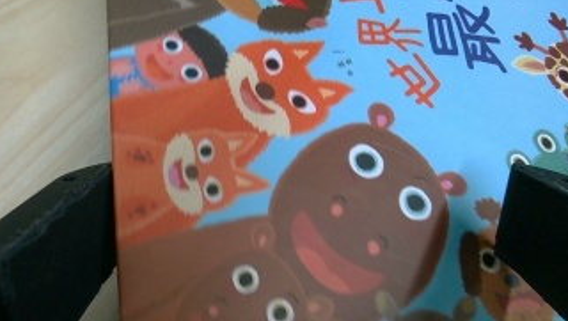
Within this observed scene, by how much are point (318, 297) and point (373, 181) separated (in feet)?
0.100

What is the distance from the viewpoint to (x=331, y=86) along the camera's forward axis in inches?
4.05

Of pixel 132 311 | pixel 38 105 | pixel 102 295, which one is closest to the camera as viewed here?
pixel 132 311

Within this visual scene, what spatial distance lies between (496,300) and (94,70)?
0.137 meters

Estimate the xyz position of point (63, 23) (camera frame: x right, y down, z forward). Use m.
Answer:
(-0.079, -0.049, 0.134)

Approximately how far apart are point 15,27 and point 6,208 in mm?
65

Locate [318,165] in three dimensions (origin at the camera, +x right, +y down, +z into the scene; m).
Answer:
(0.008, 0.001, 0.094)

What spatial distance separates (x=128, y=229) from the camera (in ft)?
0.263

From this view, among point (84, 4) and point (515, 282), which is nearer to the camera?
point (515, 282)

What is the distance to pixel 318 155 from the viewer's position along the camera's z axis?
0.095 m

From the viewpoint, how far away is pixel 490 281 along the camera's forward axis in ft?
0.302

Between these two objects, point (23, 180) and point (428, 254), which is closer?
point (428, 254)

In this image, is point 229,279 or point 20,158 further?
point 20,158

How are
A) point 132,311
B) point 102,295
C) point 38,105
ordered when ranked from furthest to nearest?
point 38,105 → point 102,295 → point 132,311

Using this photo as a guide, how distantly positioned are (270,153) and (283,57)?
0.028 metres

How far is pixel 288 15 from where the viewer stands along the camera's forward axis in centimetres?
11.1

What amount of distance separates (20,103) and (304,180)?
96 mm

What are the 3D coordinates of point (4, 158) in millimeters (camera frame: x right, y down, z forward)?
(-84, -1, 113)

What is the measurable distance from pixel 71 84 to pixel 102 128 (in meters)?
0.020

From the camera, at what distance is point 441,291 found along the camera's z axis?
0.291 feet

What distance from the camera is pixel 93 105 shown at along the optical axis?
0.126 meters

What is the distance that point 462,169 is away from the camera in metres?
0.101

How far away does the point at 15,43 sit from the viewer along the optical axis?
0.127m
